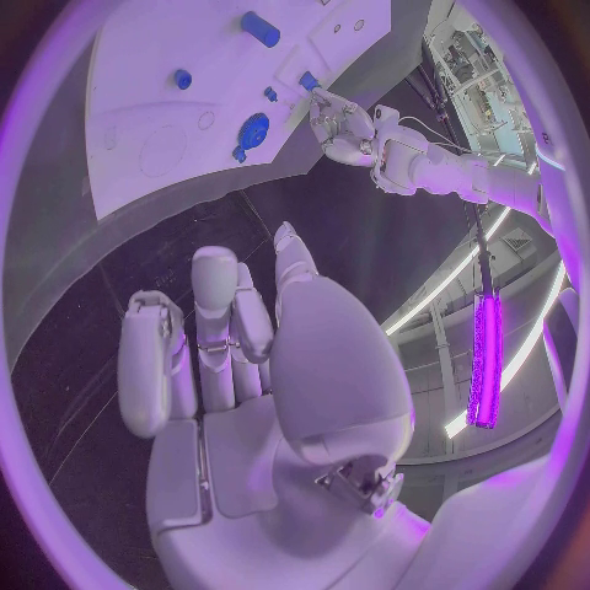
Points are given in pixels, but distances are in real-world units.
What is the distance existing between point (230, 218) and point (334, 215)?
1.913 ft

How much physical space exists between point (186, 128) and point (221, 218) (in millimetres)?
744

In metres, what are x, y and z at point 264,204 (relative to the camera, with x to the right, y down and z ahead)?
(-0.142, -0.427, 0.925)

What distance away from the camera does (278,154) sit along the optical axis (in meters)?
0.390

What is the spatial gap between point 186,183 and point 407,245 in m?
1.079

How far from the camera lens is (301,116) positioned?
0.295 m

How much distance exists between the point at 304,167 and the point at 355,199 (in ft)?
1.064

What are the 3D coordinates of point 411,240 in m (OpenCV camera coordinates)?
(0.728, -0.259, 0.812)

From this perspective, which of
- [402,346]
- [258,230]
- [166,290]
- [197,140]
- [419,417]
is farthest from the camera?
[402,346]

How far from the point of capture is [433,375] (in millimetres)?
1893

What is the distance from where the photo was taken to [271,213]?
945 mm

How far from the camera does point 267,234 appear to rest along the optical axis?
1015 mm

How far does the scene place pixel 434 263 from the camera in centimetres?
83.2

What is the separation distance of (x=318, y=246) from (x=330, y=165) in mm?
381

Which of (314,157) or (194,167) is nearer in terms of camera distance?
(194,167)

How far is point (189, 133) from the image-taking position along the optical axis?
0.497 feet

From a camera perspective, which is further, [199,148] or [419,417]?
[419,417]

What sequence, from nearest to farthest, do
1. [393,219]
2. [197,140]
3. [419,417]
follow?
[197,140] → [393,219] → [419,417]

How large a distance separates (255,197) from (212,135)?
78.5 cm

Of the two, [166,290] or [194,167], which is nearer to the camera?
[194,167]

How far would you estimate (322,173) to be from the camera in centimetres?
76.4

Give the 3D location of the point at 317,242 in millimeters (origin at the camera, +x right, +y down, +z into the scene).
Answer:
(171, -247, 963)

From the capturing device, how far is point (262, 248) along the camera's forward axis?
99.2cm
